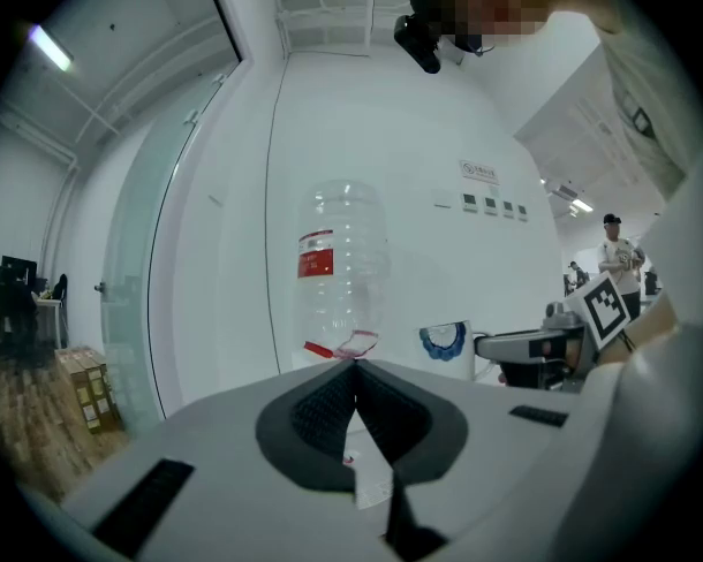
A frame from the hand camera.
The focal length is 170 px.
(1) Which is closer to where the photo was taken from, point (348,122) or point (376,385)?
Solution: Point (376,385) is closer.
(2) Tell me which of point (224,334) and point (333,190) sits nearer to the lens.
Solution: Point (333,190) sits closer.
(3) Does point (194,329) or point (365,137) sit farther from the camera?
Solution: point (365,137)
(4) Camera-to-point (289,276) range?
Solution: The camera is 63.4 cm from point (289,276).
